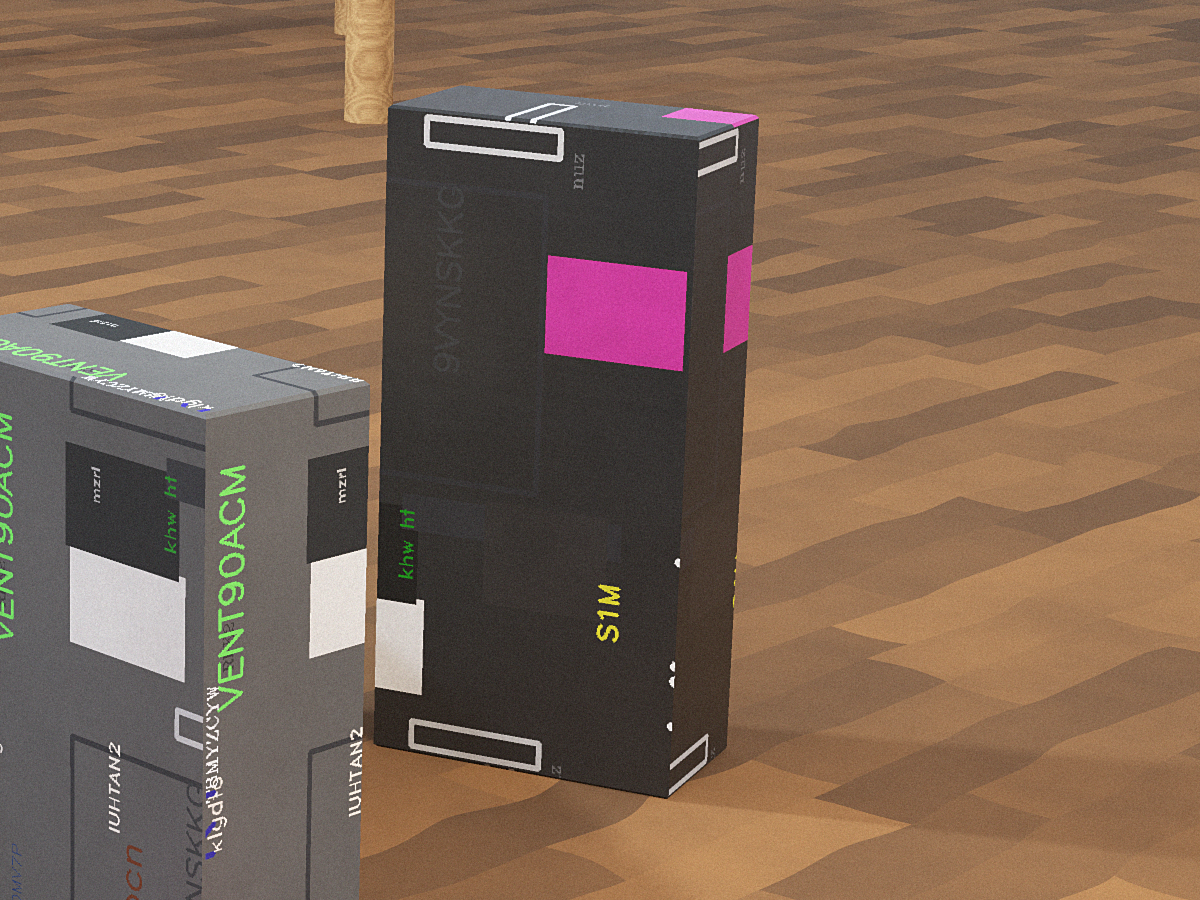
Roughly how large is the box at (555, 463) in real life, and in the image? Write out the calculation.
Actual span ~ 17.7 cm
Edge pixels: (539, 775), (574, 97)
Apparent span = sqrt((574 - 539)**2 + (775 - 97)**2) = 679 px
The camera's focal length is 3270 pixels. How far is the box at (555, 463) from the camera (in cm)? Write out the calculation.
Depth = focal length * actual span / apparent span = 3270 * 17.7 / 679 = 85.2 cm
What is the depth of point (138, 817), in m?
0.59
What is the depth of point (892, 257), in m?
1.56
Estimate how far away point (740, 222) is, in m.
0.84
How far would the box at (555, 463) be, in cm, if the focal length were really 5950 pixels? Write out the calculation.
Depth = focal length * actual span / apparent span = 5950 * 17.7 / 679 = 155.1 cm
